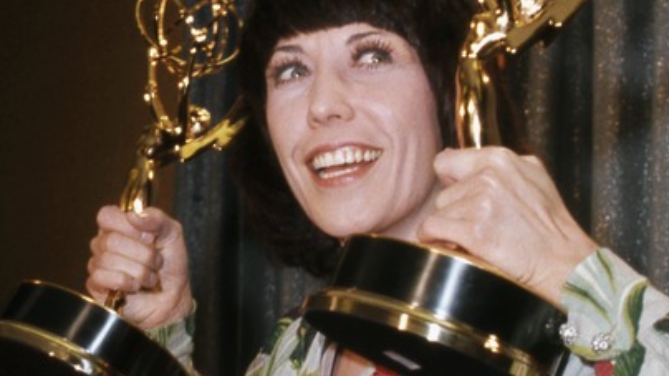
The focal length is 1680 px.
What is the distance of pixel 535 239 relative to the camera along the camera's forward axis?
3.76 ft

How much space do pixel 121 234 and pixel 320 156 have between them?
28 centimetres

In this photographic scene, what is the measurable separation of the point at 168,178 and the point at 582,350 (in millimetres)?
2525

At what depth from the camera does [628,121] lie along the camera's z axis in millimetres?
2213

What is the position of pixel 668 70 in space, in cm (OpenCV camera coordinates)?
(43, -15, 214)

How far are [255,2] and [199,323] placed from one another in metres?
1.63

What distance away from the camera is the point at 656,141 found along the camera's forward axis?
215cm

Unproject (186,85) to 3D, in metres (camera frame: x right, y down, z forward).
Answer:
(-0.14, -0.10, 1.63)

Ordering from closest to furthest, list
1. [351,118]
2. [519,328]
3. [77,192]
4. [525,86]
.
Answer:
[519,328], [351,118], [525,86], [77,192]

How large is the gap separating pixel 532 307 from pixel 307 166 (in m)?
0.50

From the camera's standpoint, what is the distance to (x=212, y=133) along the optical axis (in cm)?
171

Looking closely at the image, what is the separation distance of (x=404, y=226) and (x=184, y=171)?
1.70 m

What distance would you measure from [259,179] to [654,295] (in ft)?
2.67

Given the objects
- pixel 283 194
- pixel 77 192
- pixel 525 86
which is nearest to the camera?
pixel 283 194

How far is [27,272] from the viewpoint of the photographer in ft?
13.9

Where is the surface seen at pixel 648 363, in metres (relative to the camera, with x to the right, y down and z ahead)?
(0.21, 0.12, 1.15)

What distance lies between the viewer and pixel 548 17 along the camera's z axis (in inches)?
47.5

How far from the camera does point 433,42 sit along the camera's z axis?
1567 millimetres

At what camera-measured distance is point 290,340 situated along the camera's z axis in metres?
1.77

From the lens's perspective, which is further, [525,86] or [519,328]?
[525,86]

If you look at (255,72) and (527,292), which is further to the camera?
(255,72)

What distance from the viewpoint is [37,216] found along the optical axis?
166 inches

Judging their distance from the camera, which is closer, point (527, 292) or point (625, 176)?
point (527, 292)
